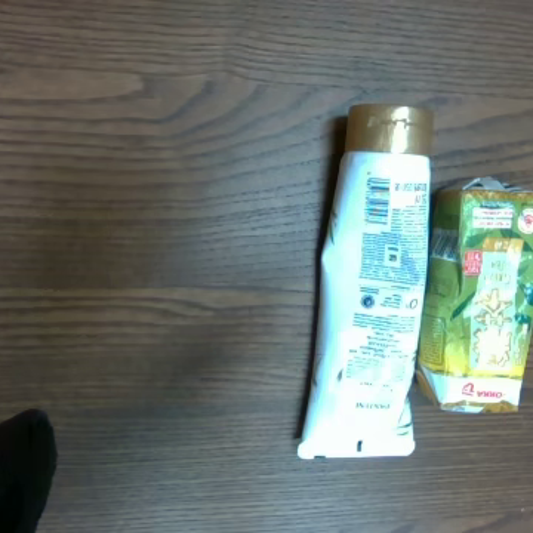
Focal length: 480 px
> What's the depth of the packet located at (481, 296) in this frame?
about 26.1 centimeters
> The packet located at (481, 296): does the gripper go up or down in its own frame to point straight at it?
down
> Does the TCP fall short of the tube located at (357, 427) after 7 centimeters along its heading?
yes
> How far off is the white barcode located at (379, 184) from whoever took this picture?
about 25.8 centimeters
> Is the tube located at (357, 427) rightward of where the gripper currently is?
yes
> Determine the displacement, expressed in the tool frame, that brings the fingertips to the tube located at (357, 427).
right 3.6 centimeters, down 13.9 centimeters, forward 14.5 centimeters
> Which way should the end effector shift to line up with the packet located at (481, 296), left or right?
right
